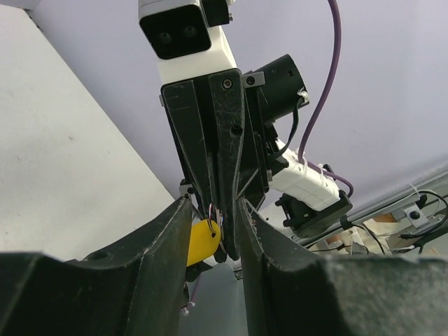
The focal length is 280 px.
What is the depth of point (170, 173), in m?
0.883
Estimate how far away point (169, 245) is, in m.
0.088
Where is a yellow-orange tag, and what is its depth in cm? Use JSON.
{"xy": [204, 243], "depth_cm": 15.0}
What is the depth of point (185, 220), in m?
0.119
